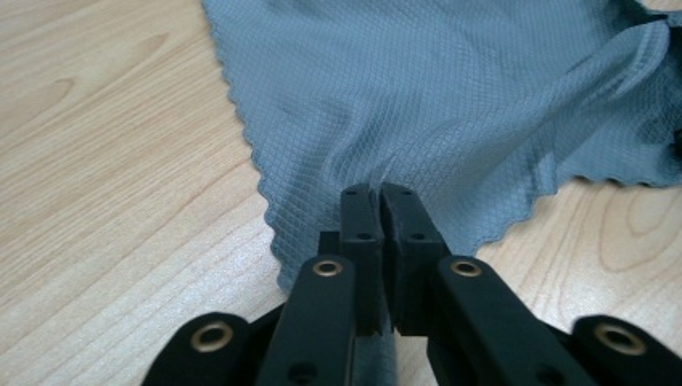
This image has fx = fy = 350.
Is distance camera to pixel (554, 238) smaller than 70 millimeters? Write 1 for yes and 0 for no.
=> 0
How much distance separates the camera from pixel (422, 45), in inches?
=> 7.0 inches
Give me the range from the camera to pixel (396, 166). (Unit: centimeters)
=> 12.0 centimeters
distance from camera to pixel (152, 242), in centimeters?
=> 12.8 centimeters
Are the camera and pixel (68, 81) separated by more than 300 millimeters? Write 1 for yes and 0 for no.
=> 0
